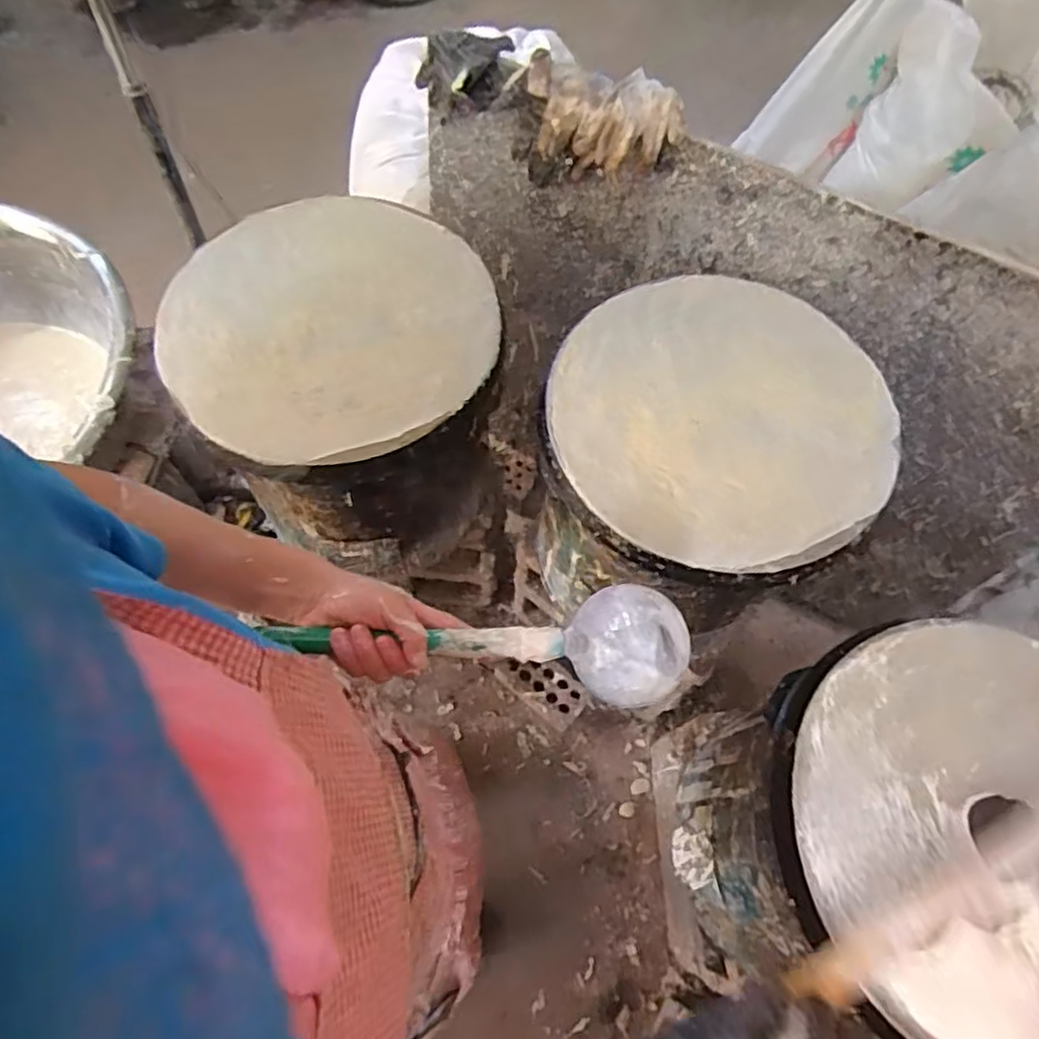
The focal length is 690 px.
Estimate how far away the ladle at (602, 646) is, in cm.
53.9
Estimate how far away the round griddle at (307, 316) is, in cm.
79.7
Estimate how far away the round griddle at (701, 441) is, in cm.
77.7
